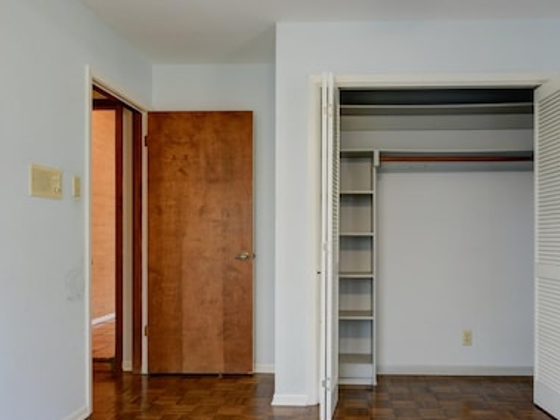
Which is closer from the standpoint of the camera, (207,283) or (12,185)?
(12,185)

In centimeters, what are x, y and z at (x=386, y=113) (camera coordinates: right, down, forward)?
(82, -73, 394)

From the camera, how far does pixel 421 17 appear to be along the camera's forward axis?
330 centimetres

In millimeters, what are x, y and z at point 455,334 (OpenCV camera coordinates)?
(1367, 970, 3883)

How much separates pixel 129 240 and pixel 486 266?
2852 mm

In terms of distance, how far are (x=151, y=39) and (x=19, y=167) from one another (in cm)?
160

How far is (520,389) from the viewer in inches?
137

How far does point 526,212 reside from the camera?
3869mm

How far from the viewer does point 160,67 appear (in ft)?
14.6

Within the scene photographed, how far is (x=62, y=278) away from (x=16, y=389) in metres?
0.64

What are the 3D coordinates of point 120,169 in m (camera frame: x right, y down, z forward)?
(-1.27, -0.32, 4.35)

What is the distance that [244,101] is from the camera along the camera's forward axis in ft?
14.4

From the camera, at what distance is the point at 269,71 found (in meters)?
4.33

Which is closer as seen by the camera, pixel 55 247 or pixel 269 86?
pixel 55 247

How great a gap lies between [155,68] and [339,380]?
2.90m

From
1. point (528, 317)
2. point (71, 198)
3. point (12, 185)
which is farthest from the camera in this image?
point (528, 317)

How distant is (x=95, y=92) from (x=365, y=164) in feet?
6.73

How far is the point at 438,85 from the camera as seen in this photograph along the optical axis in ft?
10.9

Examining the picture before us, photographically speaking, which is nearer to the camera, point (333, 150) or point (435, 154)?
point (333, 150)

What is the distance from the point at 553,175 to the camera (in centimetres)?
301

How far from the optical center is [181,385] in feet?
12.7

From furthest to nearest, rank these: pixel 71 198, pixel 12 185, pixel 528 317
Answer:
pixel 528 317, pixel 71 198, pixel 12 185

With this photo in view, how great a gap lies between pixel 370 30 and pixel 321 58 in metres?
0.36
